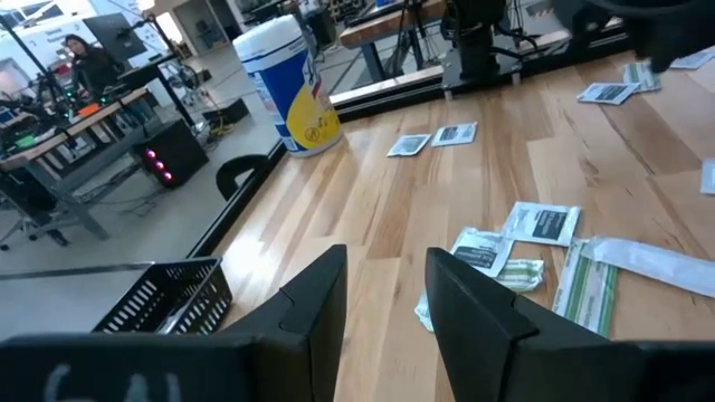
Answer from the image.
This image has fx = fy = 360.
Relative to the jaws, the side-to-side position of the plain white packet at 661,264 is twenty-one centimetres right.
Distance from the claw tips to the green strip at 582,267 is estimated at twenty-four centimetres.
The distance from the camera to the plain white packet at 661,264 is twenty-six centimetres.
